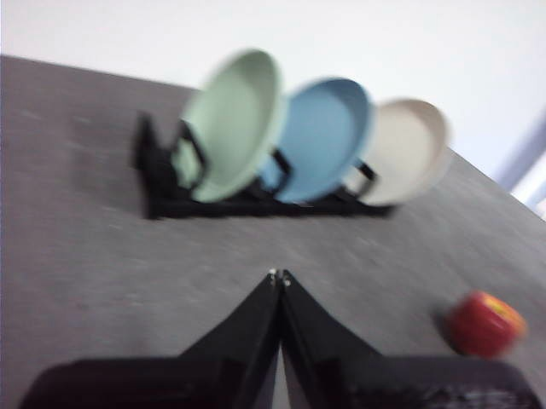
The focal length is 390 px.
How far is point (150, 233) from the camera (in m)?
0.434
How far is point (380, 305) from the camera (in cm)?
46.3
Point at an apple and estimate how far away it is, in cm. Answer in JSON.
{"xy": [485, 322], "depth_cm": 41.7}
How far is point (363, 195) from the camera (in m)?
0.612
